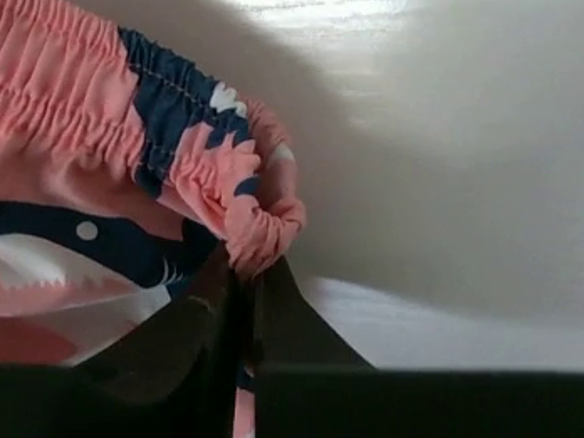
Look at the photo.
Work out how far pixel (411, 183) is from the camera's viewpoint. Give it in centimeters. 13.8 cm
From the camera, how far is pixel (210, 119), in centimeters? 13.3 cm
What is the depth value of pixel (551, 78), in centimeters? 12.1 cm
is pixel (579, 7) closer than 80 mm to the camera nope
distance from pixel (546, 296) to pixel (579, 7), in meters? 0.058 m
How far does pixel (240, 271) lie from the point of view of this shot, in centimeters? 12.3 cm
